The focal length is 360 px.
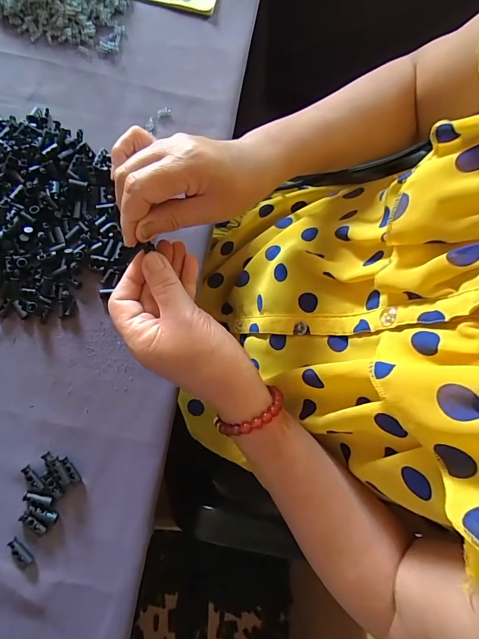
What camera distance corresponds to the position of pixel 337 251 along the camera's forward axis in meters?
0.338

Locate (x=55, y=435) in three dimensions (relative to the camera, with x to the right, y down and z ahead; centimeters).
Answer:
(-16.5, 10.2, 29.4)

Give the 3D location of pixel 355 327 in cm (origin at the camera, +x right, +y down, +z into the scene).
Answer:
(8.3, 0.5, 29.4)

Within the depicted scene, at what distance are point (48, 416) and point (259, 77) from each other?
64.8cm

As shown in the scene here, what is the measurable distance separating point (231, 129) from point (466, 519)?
385mm

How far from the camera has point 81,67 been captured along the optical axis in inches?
14.29

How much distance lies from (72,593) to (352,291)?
336mm

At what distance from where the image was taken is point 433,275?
238mm

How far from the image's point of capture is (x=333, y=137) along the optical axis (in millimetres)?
315

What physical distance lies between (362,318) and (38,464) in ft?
0.957

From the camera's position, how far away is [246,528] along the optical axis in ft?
1.125

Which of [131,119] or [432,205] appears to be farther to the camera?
[131,119]

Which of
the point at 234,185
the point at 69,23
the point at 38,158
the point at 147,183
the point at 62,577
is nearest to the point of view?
the point at 147,183

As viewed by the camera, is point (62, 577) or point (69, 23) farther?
point (69, 23)

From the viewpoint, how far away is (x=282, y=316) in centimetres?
34.8

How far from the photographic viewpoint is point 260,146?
281 millimetres

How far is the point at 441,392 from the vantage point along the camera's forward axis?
199 mm

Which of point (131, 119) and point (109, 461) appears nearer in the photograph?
point (109, 461)

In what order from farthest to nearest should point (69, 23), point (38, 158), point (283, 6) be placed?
point (283, 6) → point (69, 23) → point (38, 158)

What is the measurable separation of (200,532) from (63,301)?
24.9 cm

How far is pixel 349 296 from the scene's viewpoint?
0.312 metres

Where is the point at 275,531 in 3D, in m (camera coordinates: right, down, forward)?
(0.027, 0.192, 0.346)

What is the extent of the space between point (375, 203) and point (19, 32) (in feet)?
1.429
